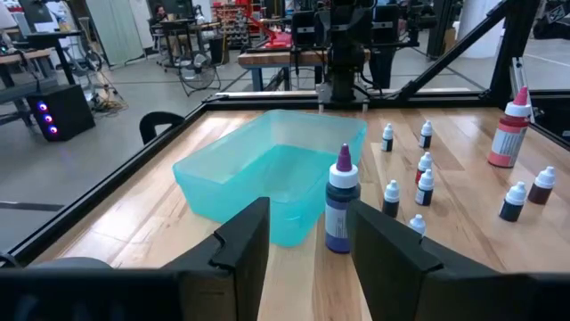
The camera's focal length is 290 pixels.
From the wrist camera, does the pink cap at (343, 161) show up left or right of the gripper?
right

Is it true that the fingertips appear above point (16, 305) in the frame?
yes

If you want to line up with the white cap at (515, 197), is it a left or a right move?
right

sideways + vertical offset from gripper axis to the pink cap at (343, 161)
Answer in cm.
right by 4.1 cm, down by 3.4 cm

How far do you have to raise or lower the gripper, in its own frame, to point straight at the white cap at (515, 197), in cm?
down by 9.3 cm

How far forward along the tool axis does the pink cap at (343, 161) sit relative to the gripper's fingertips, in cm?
15.5 cm

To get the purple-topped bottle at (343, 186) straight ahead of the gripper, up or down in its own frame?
down

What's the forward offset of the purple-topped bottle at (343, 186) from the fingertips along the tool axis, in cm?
14.7 cm

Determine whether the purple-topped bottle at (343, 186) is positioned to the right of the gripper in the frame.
yes

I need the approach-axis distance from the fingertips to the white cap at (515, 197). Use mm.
199 mm

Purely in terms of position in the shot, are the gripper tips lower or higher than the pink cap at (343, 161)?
lower

